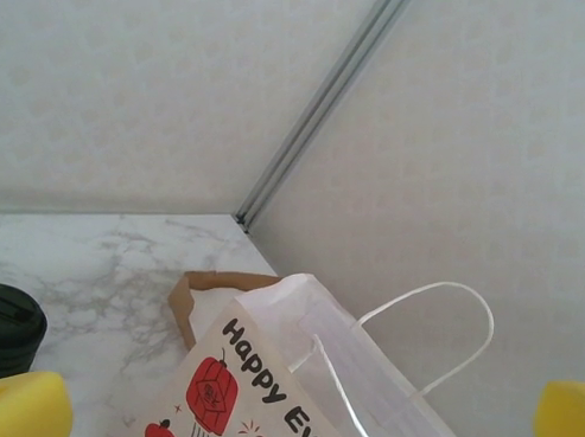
How far apart are the fingertips and the bag at (285, 432)? Measure in inches. Roughly is fine. Answer in JSON. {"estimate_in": 9}
